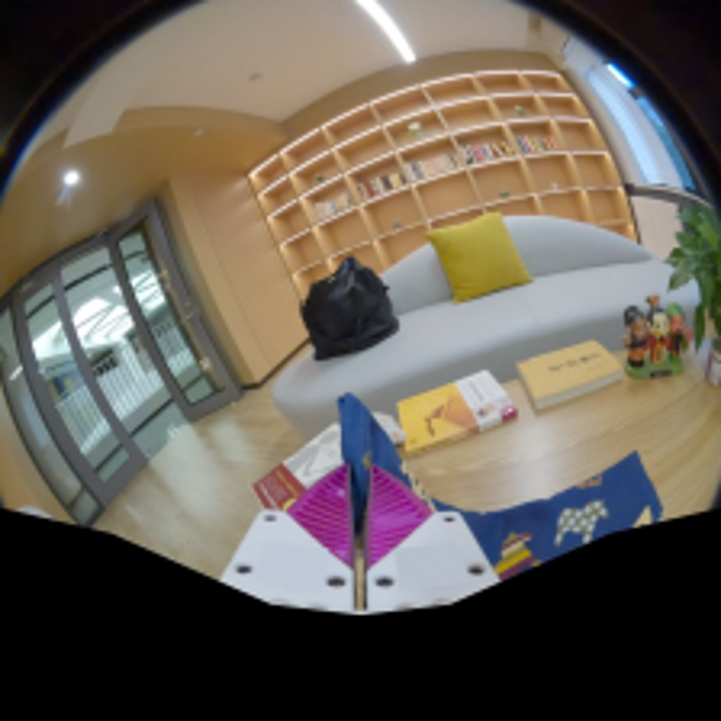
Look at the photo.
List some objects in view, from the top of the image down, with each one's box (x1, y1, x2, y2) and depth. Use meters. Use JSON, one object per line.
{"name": "yellow pillow", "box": [425, 212, 531, 303], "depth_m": 1.151}
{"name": "gray sofa", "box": [274, 216, 698, 438], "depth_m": 0.954}
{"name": "black bag", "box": [299, 258, 399, 360], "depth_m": 1.063}
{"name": "yellow book", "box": [518, 341, 624, 409], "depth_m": 0.416}
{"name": "yellow book", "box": [396, 370, 518, 454], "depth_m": 0.470}

